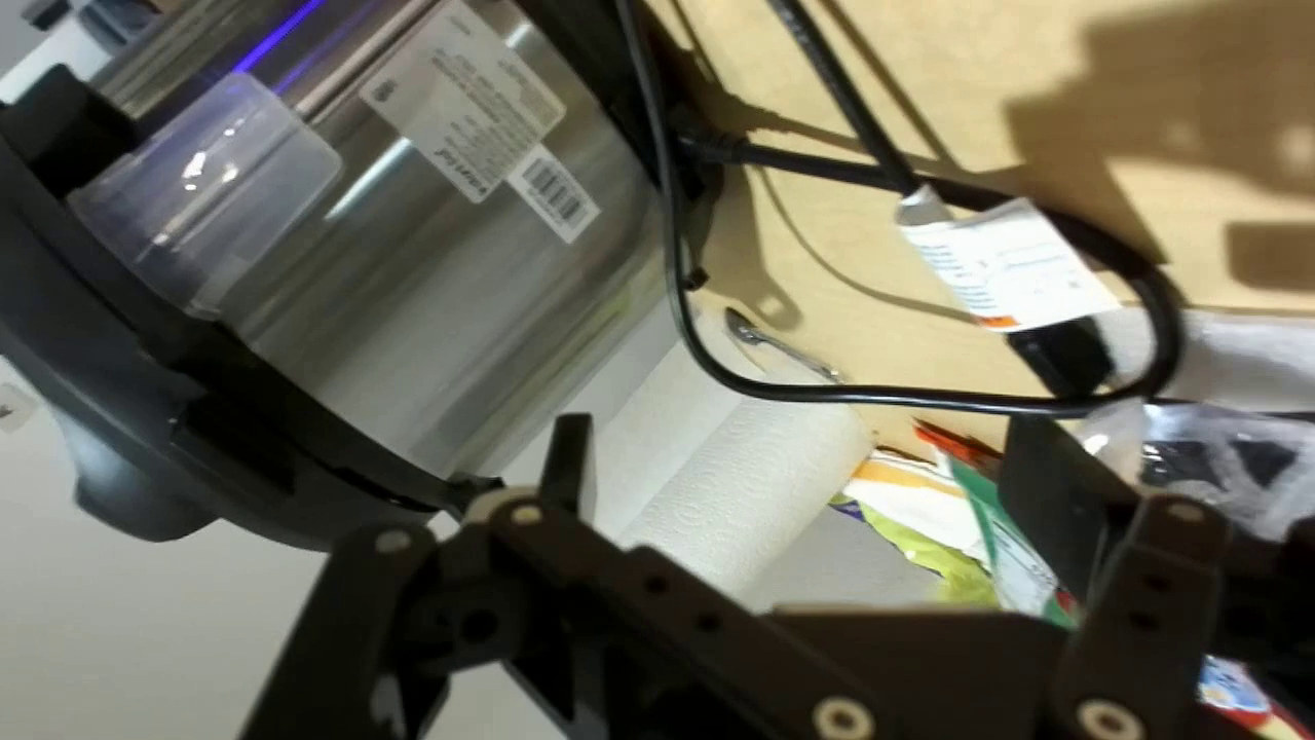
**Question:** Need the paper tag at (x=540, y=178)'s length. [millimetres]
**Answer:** 38 millimetres.

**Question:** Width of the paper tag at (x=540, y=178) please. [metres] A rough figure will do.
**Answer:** 0.02 metres.

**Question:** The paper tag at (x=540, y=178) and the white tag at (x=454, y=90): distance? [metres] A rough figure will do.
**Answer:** 0.05 metres.

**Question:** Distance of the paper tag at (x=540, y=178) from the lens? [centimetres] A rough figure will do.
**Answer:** 31 centimetres.

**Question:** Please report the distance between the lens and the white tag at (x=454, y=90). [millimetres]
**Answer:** 289 millimetres.

